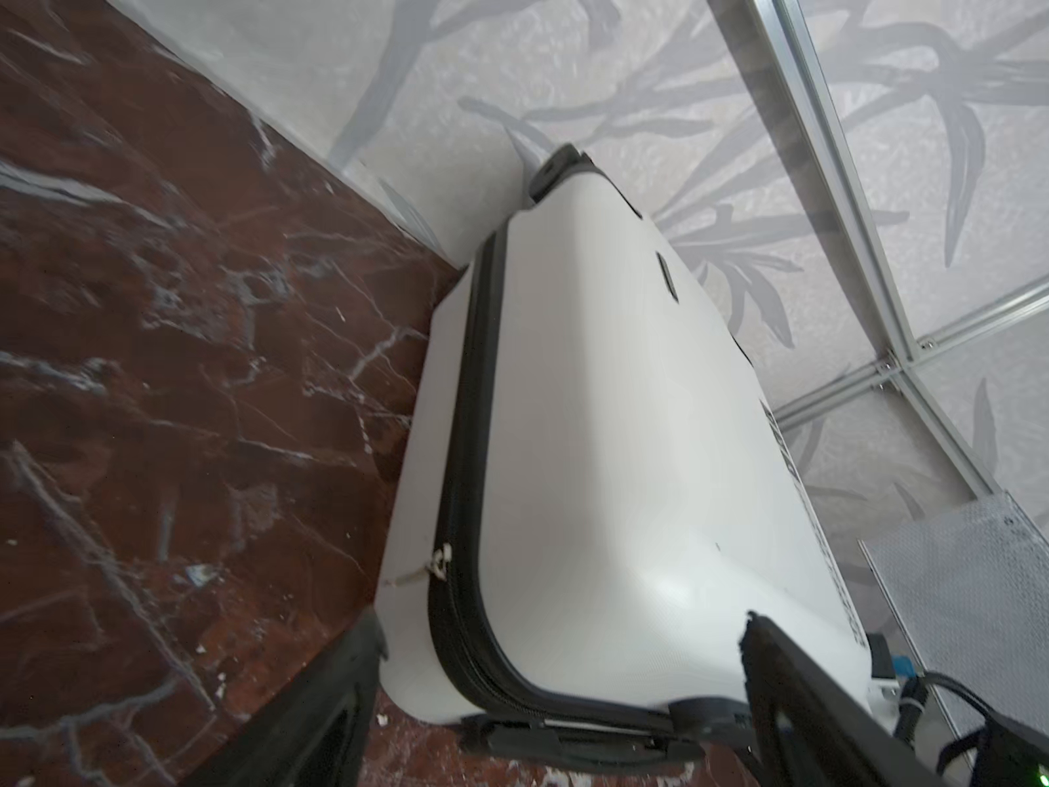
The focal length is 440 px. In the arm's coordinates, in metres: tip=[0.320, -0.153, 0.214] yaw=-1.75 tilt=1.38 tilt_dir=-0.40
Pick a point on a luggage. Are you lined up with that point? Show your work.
Luggage: at (614, 443)
Where the gripper would land if lowered straight down: (188, 778)
Gap right in the image ≈ 0.051 m
Gap up in the image ≈ 0.091 m
Image right, in the arm's axes = (cos(yaw), sin(yaw)) = (cos(-1.75), sin(-1.75)) = (-0.178, -0.984)
Image up, in the arm's axes = (-sin(yaw), cos(yaw)) = (0.984, -0.178)
Move = gap right * image right + gap up * image up = 0.051 * (-0.178, -0.984) + 0.091 * (0.984, -0.178) = (0.080, -0.066) m
Target = tip + move = (0.320, -0.153) + (0.080, -0.066) = (0.400, -0.219) m
Length of the move = sqrt(0.080^2 + (-0.066)^2) = 0.104 m
Lined up (within 0.02 m)? 0.104 >= 0.02, so no
